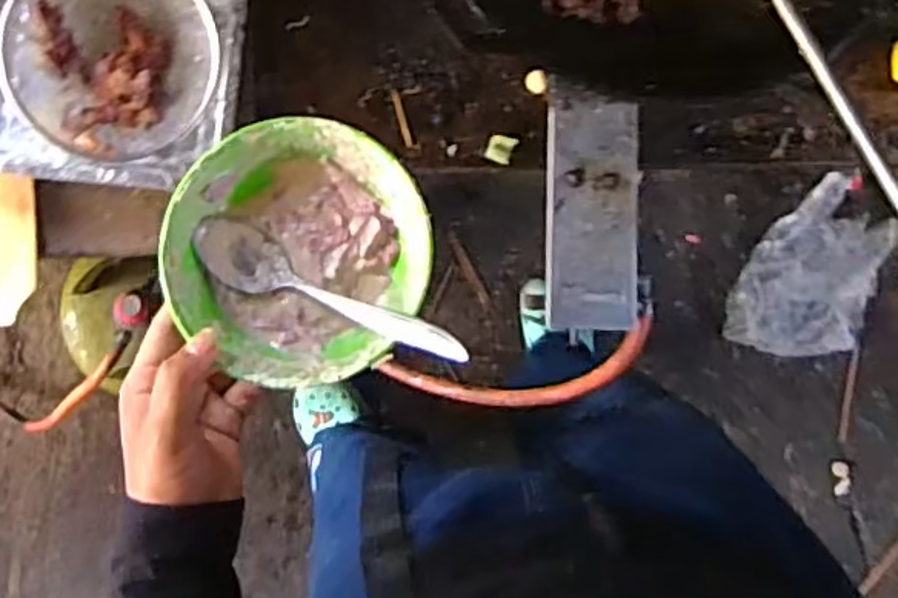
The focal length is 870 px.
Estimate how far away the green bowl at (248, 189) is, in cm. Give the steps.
Opposite edges: (157, 253), (434, 253)
Physical size ≈ 15.8 cm
Size in pixels = 434 − 157 = 277 px
Depth = focal length × physical size / size in pixels = 870 × 15.8 / 277 = 49.6 cm
